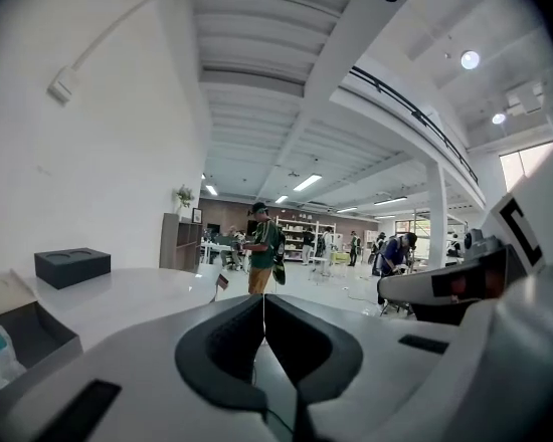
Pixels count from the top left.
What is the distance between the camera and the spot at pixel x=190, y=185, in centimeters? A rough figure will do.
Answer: That's 153 cm.
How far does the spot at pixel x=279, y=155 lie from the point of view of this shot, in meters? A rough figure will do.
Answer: About 2.75 m from the camera.
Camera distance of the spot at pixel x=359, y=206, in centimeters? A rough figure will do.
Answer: The depth is 404 cm.
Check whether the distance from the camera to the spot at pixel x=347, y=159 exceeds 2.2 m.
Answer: yes
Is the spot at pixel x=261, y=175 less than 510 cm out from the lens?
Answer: yes
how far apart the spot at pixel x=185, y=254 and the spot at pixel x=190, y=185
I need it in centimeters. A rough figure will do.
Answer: ~79 cm
